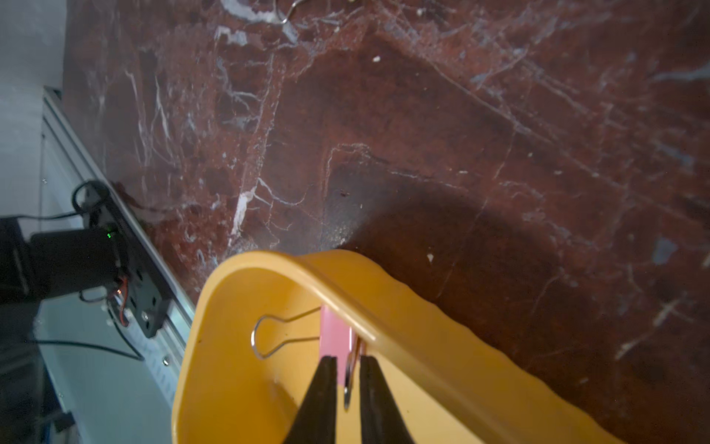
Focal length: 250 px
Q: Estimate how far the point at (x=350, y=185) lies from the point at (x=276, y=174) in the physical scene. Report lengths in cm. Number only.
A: 5.8
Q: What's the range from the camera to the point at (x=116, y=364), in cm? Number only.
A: 34.0
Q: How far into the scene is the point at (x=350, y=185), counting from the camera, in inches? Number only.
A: 5.6
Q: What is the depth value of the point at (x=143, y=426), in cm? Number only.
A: 31.5
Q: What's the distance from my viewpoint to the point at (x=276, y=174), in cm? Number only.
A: 17.1
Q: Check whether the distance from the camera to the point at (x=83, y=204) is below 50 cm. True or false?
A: true
